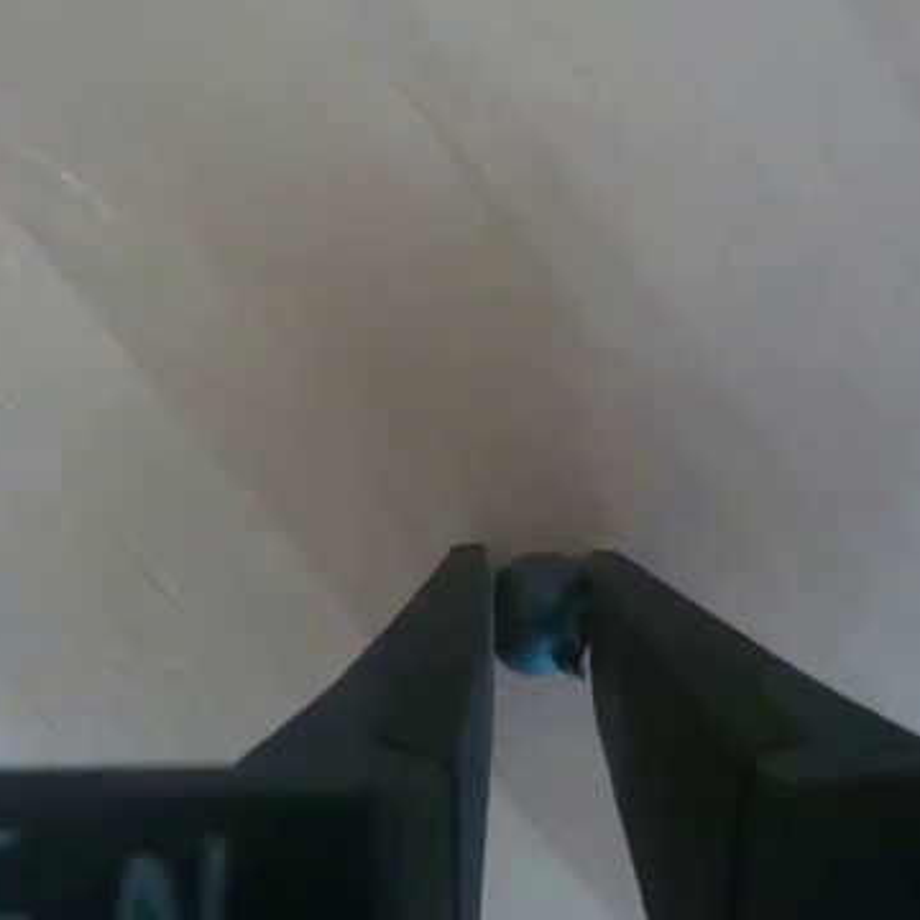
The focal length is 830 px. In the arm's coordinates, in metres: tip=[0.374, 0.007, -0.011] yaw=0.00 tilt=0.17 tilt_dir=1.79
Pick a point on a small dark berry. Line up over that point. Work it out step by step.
Small dark berry: pixel (540, 614)
Going straight down, the gripper lands at: (546, 597)
Gap right in the image: about -0.002 m
Gap up in the image: about 0.001 m
Image right, in the arm's axes = (cos(yaw), sin(yaw)) = (cos(0.00), sin(0.00)) = (1.000, 0.000)
Image up, in the arm's axes = (-sin(yaw), cos(yaw)) = (0.000, 1.000)
Move = gap right * image right + gap up * image up = -0.002 * (1.000, 0.000) + 0.001 * (0.000, 1.000) = (-0.002, 0.001) m
Target = tip + move = (0.374, 0.007) + (-0.002, 0.001) = (0.372, 0.008) m
Distance to move = sqrt((-0.002)^2 + 0.001^2) = 0.002 m
Lined up before the move (within 0.02 m)? 0.002 < 0.02, so yes
